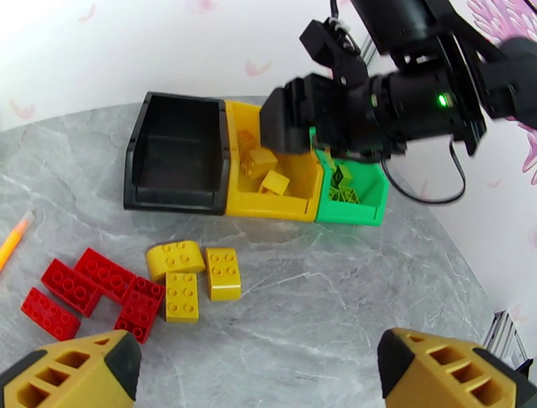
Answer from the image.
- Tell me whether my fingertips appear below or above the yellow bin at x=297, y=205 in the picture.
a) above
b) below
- b) below
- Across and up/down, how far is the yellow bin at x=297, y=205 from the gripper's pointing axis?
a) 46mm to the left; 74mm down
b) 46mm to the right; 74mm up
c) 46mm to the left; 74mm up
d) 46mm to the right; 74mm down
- d) 46mm to the right; 74mm down
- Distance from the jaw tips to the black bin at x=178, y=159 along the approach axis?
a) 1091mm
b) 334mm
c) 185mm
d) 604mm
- b) 334mm
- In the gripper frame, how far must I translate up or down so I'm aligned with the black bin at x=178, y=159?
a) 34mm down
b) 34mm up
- a) 34mm down
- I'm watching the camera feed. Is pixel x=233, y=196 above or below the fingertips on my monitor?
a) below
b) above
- b) above
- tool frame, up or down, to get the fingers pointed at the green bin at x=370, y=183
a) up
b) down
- b) down
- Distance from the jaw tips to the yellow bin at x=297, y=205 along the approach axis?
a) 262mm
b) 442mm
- a) 262mm
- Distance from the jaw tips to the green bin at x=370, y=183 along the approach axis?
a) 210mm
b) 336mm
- b) 336mm
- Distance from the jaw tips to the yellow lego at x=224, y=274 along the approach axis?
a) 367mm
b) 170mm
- b) 170mm
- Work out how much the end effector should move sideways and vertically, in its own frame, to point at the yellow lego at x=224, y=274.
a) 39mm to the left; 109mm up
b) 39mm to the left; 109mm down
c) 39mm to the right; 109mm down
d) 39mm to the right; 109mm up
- b) 39mm to the left; 109mm down
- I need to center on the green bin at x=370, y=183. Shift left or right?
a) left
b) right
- b) right
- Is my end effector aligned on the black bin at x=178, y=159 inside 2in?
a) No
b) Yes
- a) No
